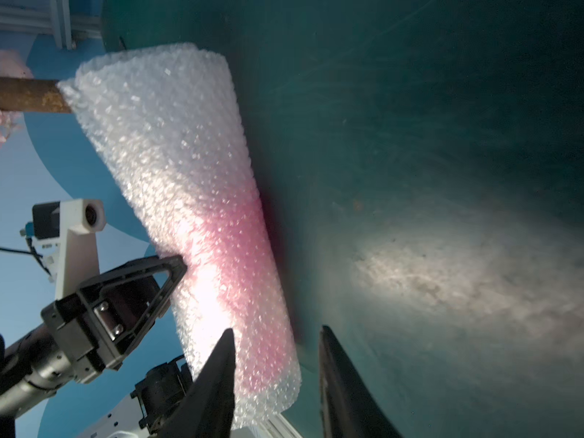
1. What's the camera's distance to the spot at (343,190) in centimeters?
about 17.0 centimetres
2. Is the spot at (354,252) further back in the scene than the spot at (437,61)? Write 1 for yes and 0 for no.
1
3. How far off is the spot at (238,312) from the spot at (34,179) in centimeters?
about 70.6 centimetres
